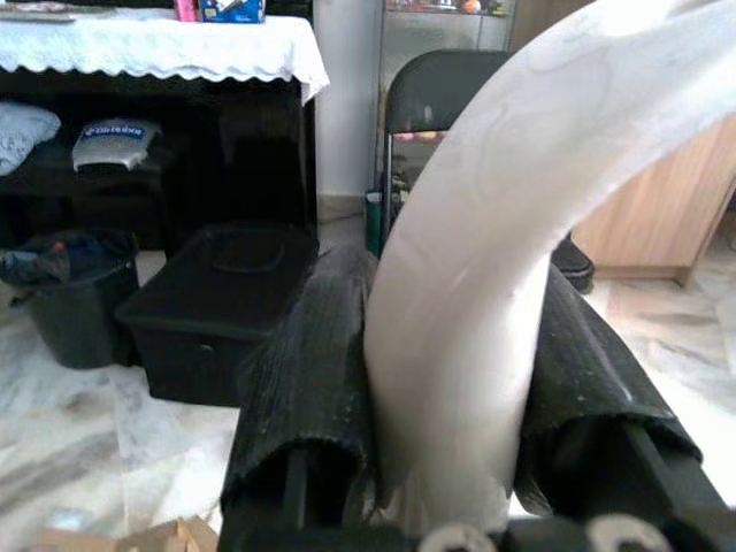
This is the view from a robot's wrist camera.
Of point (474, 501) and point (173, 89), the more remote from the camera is point (173, 89).
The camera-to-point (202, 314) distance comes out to 35.5 inches.
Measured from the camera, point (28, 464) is 34.2 inches away.
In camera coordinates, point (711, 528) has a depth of 2.7 inches.
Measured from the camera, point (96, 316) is 39.1 inches away.
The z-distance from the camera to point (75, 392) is 39.3 inches.
